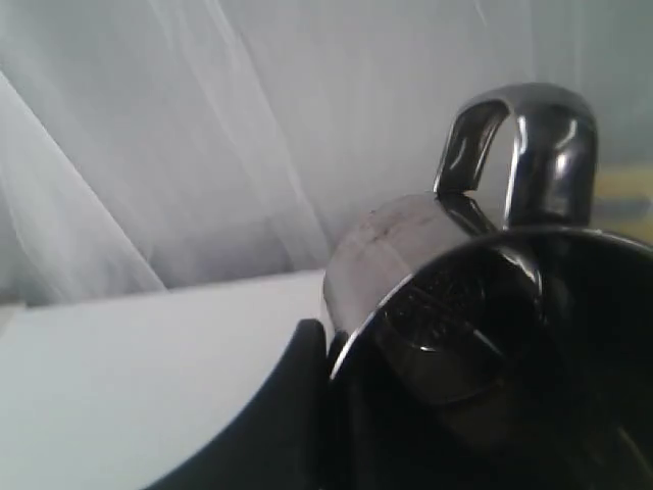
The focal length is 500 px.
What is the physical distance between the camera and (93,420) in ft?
1.761

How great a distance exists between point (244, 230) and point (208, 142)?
0.470 ft

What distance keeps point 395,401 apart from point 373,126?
52.4 cm

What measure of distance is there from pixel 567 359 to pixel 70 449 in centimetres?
52.7

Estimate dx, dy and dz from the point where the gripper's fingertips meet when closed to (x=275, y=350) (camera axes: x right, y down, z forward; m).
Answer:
(-0.055, 0.108, 0.428)

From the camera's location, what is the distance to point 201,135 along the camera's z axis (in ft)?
1.965

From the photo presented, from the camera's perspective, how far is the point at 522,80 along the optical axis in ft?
1.789

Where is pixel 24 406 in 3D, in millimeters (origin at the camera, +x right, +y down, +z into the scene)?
(-335, 206, 567)

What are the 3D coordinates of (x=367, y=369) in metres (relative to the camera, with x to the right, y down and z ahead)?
(0.008, 0.027, 0.092)

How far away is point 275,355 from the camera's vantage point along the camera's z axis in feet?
1.784

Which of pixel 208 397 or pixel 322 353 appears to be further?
pixel 208 397

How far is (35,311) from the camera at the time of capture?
692mm

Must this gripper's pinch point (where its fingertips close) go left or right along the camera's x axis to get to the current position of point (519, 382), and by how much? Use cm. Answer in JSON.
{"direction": "right", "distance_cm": 5.9}

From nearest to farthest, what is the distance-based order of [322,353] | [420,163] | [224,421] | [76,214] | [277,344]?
1. [322,353]
2. [224,421]
3. [277,344]
4. [420,163]
5. [76,214]

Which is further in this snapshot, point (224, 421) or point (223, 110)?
point (223, 110)

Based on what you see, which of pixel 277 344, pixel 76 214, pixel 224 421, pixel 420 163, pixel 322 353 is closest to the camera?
pixel 322 353

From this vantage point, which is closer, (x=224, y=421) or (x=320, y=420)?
(x=320, y=420)

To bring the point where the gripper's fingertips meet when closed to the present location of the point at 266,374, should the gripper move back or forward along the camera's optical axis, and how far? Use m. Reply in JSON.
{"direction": "forward", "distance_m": 0.410}

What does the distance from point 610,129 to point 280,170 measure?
15.26 inches

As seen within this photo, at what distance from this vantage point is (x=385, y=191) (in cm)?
64.5

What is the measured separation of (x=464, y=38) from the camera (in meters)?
0.517

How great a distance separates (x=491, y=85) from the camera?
1.803 ft

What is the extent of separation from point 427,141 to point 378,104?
0.077 metres

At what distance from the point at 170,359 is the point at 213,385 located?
0.232ft

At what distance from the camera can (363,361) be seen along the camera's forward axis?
0.308 ft

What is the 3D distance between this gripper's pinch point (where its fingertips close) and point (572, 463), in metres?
0.073

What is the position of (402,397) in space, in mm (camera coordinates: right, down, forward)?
(13, 29, 83)
